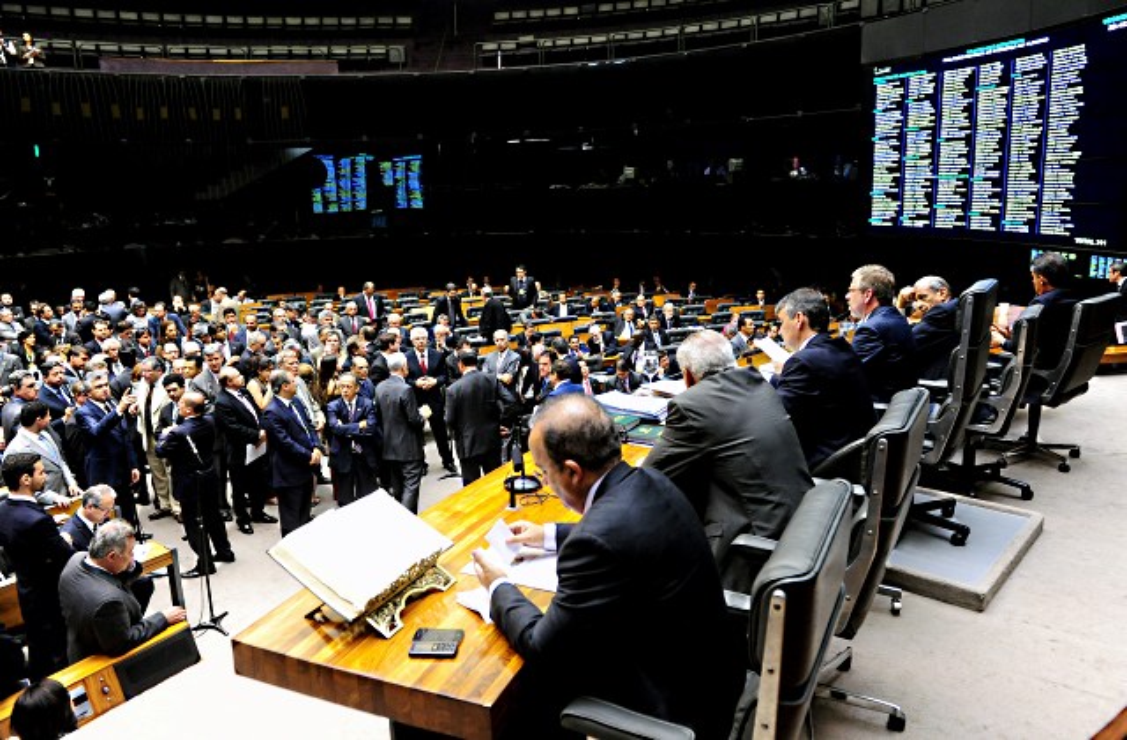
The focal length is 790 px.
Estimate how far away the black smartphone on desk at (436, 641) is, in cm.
196.0
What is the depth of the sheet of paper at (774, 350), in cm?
391.6
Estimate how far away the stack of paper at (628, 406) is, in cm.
401.2
